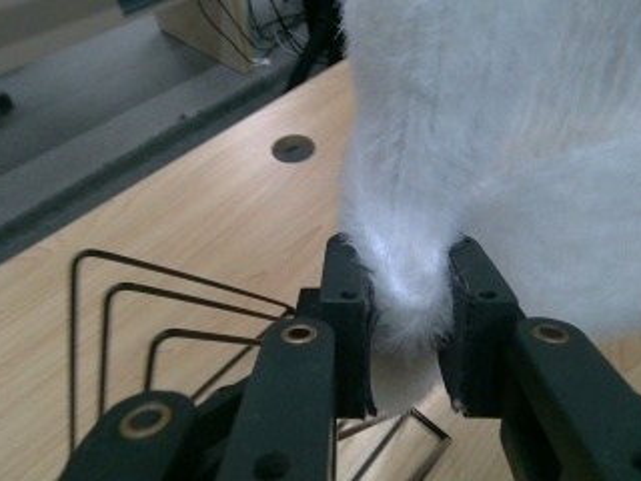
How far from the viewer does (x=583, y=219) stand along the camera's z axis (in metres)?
0.099

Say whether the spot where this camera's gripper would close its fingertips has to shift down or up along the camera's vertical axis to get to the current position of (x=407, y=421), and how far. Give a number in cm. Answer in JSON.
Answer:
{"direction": "down", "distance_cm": 12.1}

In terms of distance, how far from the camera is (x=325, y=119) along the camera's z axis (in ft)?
1.712

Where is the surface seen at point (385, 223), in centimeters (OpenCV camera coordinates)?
(1.3, -0.3, 8.7)

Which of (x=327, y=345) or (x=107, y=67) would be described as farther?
(x=107, y=67)

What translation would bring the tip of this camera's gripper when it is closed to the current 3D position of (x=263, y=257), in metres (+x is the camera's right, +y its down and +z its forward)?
(-0.070, 0.009, 0.287)

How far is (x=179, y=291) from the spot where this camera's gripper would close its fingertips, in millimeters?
305

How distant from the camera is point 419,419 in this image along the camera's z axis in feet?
0.983

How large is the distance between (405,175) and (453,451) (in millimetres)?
268

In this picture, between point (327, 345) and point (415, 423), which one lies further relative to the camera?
point (415, 423)

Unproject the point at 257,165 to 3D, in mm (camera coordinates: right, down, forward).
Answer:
(-67, -82, 476)

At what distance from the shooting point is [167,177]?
0.471 m

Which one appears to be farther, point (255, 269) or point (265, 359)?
point (255, 269)

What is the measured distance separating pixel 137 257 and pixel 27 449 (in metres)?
0.164

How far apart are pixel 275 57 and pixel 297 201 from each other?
1.452 meters

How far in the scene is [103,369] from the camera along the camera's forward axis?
1.103 ft

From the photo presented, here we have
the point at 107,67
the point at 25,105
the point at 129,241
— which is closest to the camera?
the point at 129,241

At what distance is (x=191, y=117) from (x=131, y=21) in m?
0.325

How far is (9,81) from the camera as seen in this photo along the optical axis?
1680mm

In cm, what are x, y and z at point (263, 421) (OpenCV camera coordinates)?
(-0.7, 2.2, 5.3)

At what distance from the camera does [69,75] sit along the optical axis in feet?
5.549

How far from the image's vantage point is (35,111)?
1.555 m

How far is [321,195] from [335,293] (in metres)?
0.373

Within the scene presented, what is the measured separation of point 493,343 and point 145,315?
34.7 cm

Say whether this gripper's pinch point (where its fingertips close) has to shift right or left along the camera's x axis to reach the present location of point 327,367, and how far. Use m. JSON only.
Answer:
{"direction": "left", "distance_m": 0.018}

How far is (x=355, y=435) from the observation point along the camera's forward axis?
29.9cm

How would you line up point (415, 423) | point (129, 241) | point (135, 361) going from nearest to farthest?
point (415, 423)
point (135, 361)
point (129, 241)
